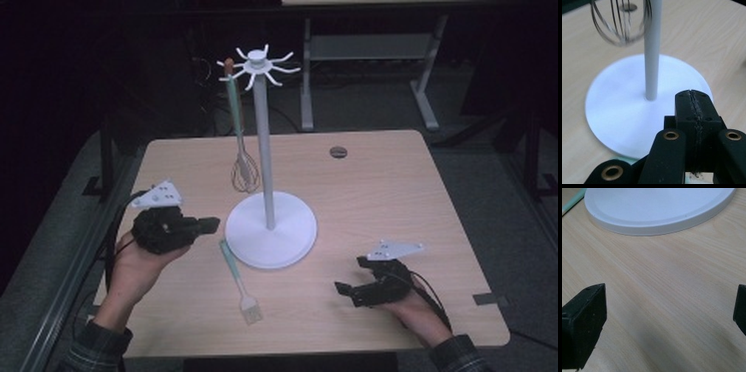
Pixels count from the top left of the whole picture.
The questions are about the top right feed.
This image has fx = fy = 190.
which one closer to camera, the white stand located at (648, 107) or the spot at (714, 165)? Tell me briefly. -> The spot at (714, 165) is the nearer one.
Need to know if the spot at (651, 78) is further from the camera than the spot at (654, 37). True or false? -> true
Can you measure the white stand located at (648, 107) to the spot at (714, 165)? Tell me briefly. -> I'd say 8.9in.
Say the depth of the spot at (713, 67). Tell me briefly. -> Its depth is about 14.7in.
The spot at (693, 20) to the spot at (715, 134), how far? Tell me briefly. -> roughly 17.9in
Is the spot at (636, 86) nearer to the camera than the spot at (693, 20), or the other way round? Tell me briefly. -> The spot at (636, 86) is the nearer one.
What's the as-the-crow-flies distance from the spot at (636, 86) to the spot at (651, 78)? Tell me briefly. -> They're about 2.7in apart.
